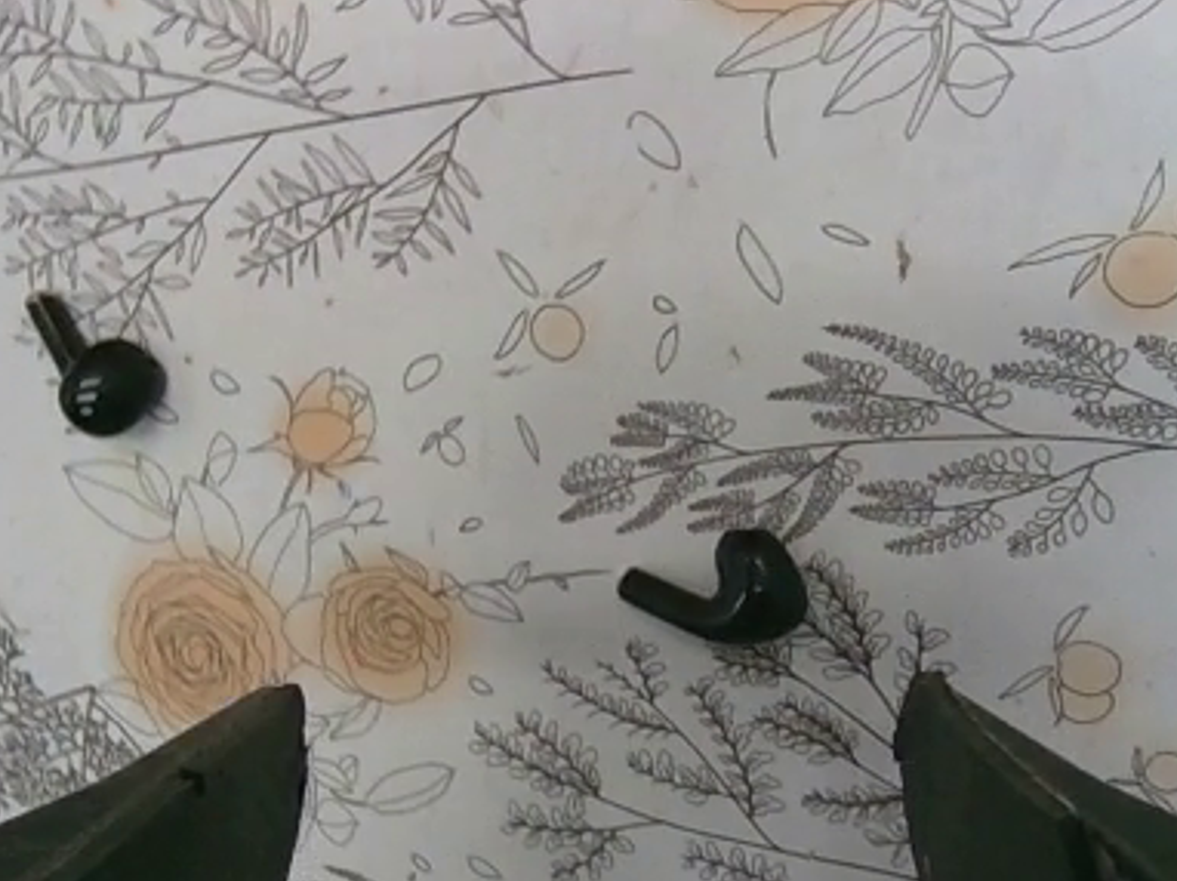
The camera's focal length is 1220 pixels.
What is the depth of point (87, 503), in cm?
23.5
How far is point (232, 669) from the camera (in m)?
0.235
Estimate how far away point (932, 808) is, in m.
0.136
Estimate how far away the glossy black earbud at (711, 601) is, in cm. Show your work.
Physical size ≈ 2.4 cm
Endpoints: (663, 621), (797, 566)
Apparent size = sqrt((797 - 663)^2 + (621 - 566)^2) = 145 px
Distance = focal length * physical size / apparent size = 1220 * 2.4 / 145 = 20.2 cm
